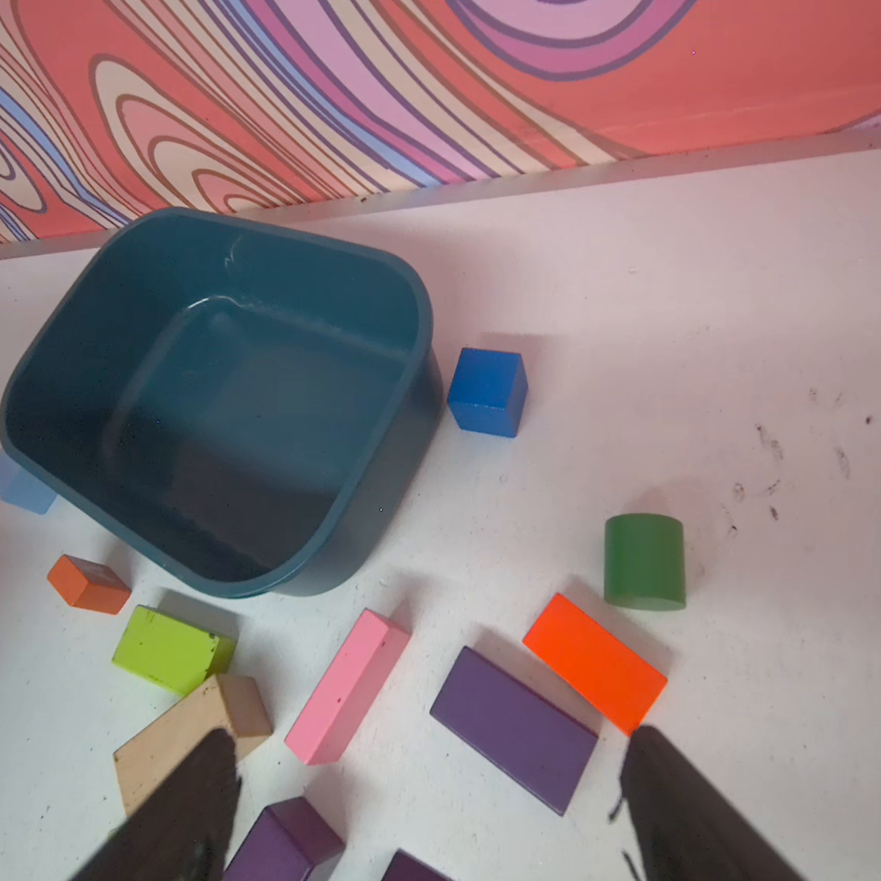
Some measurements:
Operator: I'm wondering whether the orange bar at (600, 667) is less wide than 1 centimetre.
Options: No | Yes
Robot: No
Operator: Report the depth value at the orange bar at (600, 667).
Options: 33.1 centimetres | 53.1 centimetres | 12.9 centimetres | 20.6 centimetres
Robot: 20.6 centimetres
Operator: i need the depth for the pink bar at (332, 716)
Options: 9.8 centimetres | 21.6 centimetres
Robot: 21.6 centimetres
